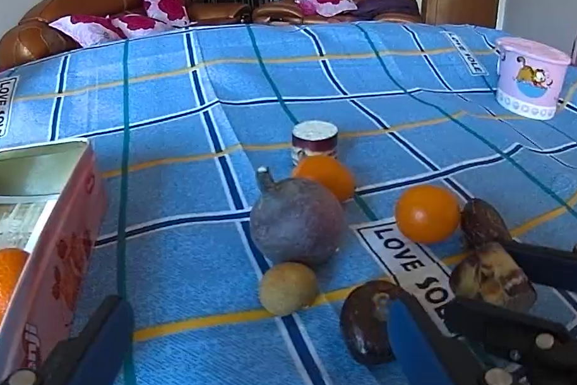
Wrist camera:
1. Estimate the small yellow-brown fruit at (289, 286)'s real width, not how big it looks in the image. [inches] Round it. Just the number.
1
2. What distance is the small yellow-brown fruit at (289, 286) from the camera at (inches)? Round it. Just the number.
7
